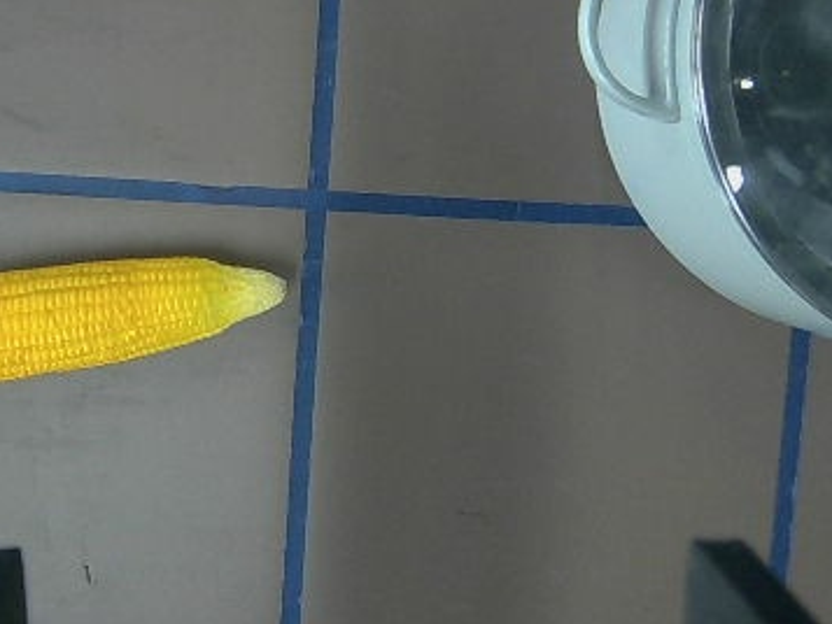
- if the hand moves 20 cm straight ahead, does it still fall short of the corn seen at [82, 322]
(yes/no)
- yes
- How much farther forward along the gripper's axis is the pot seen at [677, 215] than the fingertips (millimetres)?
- 269 mm
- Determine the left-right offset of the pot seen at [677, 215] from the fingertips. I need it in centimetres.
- right by 15.1 cm
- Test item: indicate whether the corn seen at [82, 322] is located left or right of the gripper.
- left
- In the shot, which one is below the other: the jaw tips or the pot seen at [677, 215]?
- the jaw tips
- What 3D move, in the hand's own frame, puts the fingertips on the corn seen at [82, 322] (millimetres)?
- left by 94 mm, down by 40 mm, forward by 324 mm
